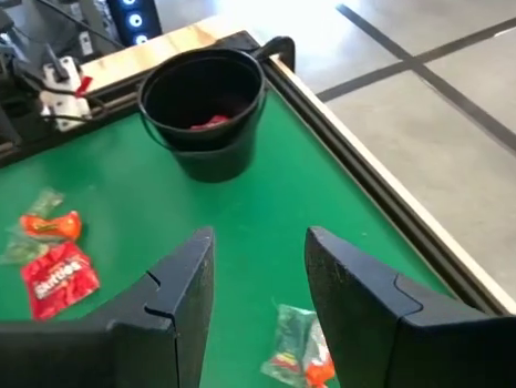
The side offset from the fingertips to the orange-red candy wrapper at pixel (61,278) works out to 210 mm to the left.
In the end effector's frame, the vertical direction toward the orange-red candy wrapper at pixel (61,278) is down.
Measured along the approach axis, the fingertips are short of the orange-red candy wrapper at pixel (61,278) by 251 mm.
